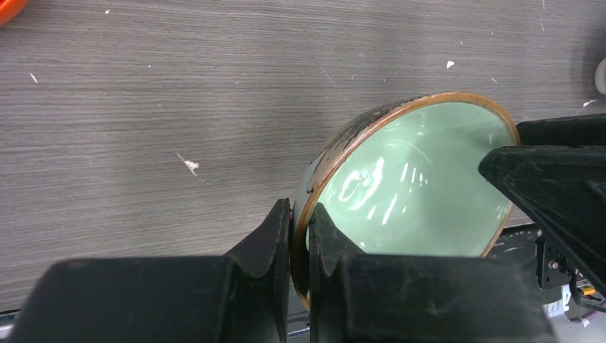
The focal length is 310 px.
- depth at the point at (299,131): 28cm
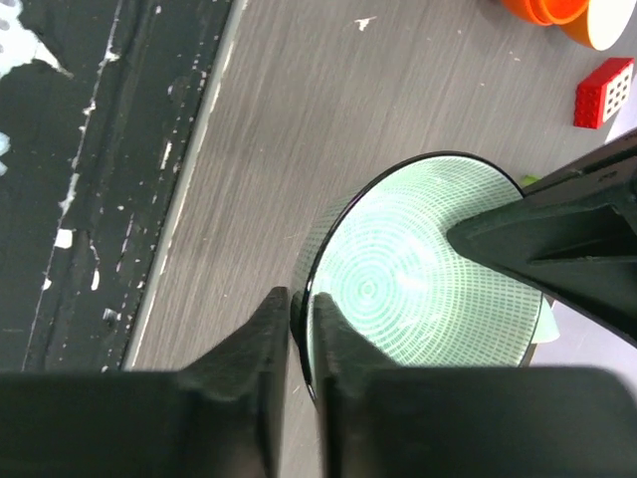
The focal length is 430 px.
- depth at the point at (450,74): 42cm
